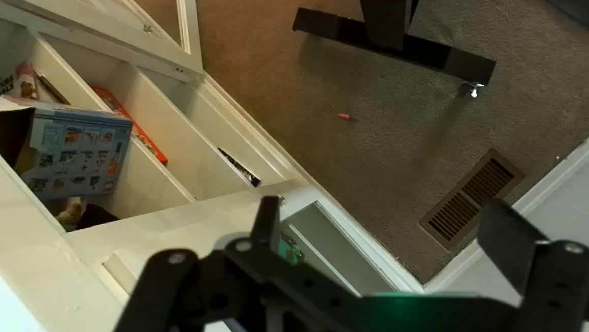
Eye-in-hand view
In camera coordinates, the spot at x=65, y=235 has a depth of 34 centimetres.
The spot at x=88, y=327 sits 28 centimetres from the camera.
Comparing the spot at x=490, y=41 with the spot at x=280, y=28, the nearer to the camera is the spot at x=490, y=41.
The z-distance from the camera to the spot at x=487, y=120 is 113 centimetres.
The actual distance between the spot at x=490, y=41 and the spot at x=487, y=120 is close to 24 centimetres.
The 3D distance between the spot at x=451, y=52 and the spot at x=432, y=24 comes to 13 centimetres.
